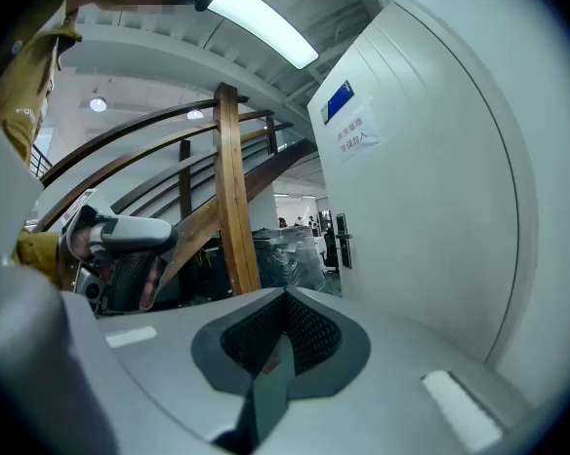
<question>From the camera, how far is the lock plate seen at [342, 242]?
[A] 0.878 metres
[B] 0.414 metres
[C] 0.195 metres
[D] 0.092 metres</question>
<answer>A</answer>
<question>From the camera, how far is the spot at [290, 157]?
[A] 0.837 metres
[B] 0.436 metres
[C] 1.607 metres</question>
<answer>C</answer>
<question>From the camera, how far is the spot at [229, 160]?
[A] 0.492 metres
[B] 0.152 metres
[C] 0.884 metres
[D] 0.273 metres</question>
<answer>C</answer>
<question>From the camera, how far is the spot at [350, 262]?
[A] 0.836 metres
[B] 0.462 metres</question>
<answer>A</answer>
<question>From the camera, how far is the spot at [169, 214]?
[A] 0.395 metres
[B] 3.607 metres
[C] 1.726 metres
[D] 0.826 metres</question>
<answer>C</answer>
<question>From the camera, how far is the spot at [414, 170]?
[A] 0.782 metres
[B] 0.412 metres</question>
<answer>B</answer>
